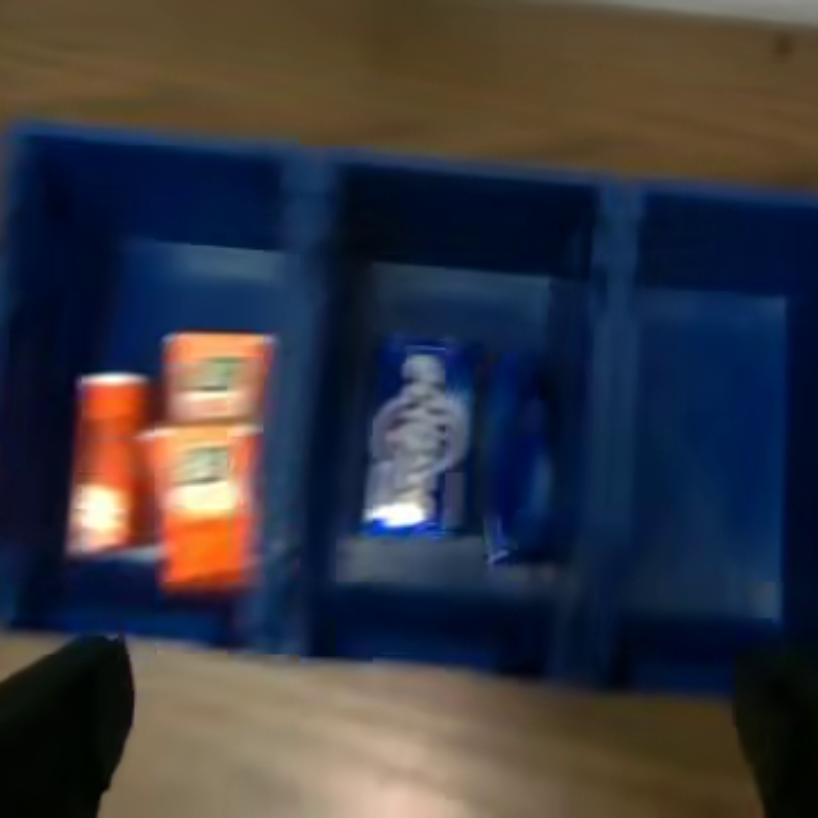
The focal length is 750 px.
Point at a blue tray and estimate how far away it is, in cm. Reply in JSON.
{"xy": [714, 307], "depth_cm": 31.2}
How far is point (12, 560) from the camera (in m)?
0.245
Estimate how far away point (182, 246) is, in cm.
30.6
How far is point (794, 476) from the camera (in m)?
0.294
